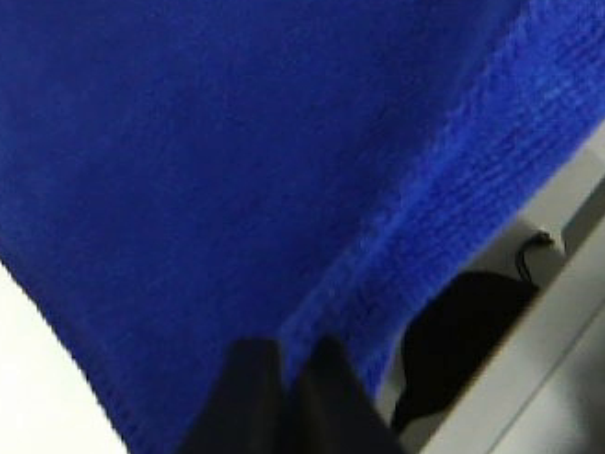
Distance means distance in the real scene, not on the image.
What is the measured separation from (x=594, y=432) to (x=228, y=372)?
53.3 centimetres

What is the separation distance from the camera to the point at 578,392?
0.59 metres

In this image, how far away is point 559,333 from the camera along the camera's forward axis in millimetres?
586

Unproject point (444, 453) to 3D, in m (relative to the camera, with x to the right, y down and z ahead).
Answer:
(0.088, 0.140, 0.579)

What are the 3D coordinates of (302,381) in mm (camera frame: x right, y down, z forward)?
(0, 17, 104)

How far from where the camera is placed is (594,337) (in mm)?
586

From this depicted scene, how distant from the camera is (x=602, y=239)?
0.59m

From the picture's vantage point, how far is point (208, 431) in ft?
0.31

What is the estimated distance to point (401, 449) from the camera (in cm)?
9.1

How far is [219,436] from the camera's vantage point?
9.2 centimetres

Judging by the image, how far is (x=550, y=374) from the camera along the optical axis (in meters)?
0.59

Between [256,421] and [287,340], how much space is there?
2.0cm

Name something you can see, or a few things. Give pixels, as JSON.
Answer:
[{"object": "towel", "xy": [155, 43]}]
